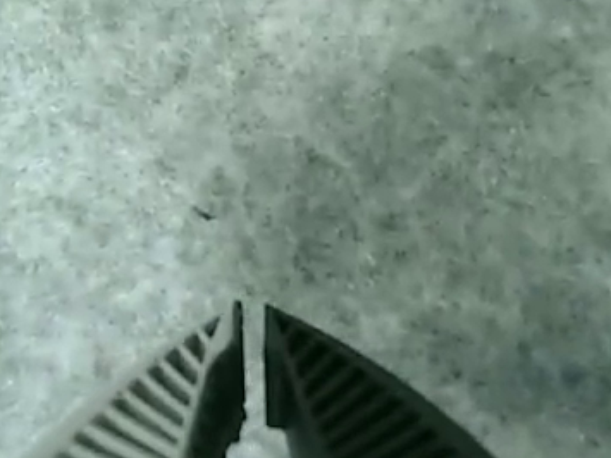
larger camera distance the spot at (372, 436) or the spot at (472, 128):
the spot at (472, 128)
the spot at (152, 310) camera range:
131 millimeters
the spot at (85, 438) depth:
93 millimeters
